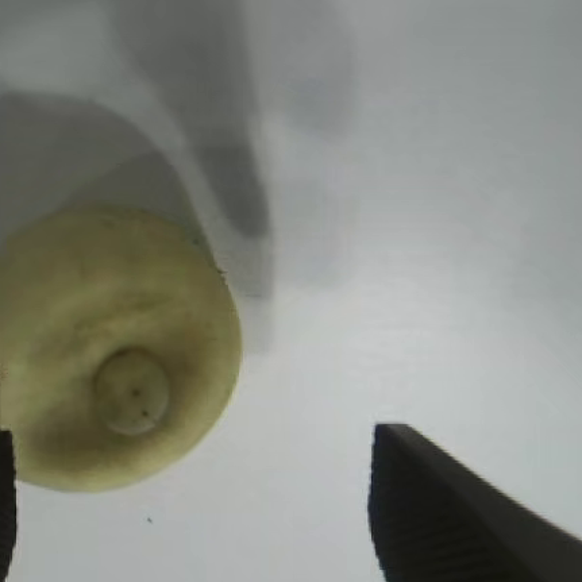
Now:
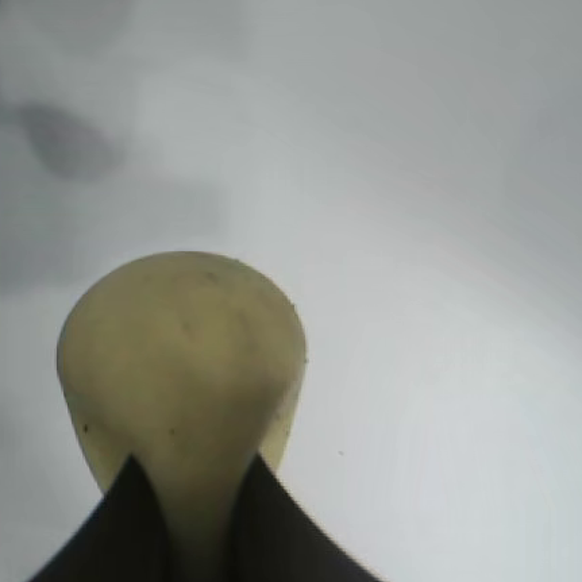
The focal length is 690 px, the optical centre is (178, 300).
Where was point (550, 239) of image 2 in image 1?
[402, 51]
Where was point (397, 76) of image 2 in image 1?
out of view
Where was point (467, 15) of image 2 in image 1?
out of view
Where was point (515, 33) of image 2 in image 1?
out of view
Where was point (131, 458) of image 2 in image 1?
on the gripper
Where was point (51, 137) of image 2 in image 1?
out of view
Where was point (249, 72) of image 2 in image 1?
out of view
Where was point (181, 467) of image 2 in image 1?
moved
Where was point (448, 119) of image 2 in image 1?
out of view
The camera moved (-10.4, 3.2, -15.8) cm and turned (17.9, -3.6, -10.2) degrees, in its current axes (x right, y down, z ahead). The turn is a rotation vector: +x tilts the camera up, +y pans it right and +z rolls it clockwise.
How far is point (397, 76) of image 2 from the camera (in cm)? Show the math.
In image 1: out of view, so can't triangulate
Depth by eye ≈ 32.0 cm
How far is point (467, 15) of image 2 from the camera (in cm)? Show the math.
In image 1: out of view, so can't triangulate
Depth by eye ≈ 31.4 cm
